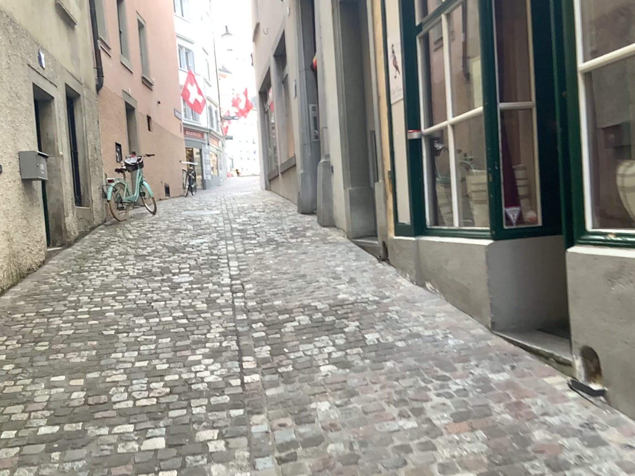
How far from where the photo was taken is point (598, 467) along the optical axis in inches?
91.9

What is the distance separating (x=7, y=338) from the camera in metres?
4.54

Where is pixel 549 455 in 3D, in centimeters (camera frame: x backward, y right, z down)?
(-244, 86, 81)

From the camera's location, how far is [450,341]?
12.4 ft

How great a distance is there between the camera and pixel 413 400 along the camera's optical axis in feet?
10.0

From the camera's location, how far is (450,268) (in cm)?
454

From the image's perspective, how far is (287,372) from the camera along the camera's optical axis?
3.55 meters

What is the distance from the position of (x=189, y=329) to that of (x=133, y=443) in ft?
5.46

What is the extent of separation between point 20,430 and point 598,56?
3.11 meters

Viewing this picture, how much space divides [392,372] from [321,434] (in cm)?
73

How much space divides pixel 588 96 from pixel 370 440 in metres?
1.79

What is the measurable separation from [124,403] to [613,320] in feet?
7.59

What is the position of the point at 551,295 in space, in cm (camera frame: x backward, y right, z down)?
(-402, 144, 35)

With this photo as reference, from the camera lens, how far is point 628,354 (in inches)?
104

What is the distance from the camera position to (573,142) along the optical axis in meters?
3.05

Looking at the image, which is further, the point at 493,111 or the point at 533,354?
the point at 493,111

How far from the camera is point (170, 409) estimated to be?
3177 mm

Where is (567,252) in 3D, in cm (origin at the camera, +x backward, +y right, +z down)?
(-303, 115, 7)

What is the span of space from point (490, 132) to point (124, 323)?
2832 mm
